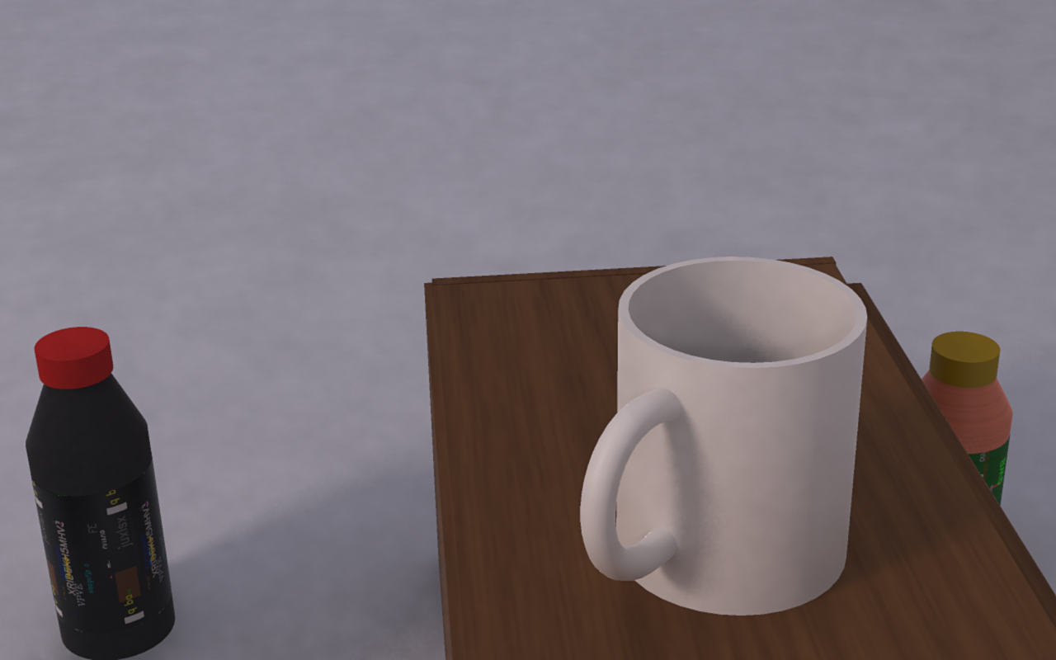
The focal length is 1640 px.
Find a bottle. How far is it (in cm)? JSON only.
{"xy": [97, 502], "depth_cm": 67.8}
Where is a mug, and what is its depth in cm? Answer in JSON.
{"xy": [729, 436], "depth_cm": 47.1}
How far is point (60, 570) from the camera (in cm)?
69.8
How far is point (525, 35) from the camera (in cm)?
150.7
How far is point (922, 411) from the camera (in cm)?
60.6
